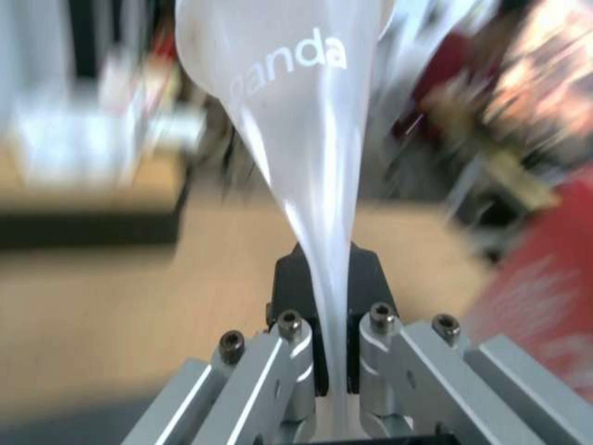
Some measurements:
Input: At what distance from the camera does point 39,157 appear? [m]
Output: 0.33 metres.
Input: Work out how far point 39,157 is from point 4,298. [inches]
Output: 5 inches.
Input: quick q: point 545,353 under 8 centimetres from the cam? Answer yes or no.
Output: No.
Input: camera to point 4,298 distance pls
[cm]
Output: 33 centimetres.
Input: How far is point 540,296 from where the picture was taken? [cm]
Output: 21 centimetres.
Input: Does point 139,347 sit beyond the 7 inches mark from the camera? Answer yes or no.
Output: Yes.
